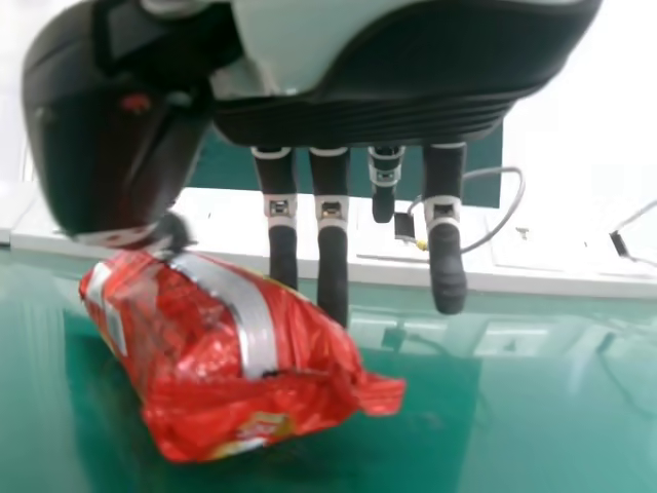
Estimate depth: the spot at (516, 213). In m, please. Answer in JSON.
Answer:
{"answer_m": 0.467}
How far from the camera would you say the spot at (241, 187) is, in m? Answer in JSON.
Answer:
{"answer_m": 0.469}
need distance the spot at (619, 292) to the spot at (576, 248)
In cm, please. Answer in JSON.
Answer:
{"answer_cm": 7.8}
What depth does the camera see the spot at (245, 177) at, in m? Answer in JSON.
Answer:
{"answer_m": 0.466}
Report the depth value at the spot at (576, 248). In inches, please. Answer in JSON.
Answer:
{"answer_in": 17.3}
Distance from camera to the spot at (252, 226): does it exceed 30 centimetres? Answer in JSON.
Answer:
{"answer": true}
